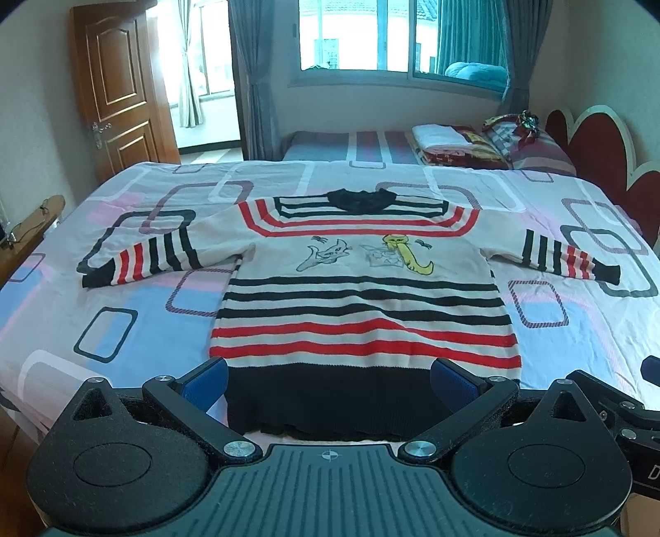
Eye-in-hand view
Locate a wooden door and estimate the distance from the camera (cm). Answer: (120, 95), 139.0 cm
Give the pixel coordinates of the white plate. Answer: The camera can't see the white plate from here.
Give a pixel on a bed, and its distance along the optical axis in cm. Answer: (124, 322), 41.6 cm
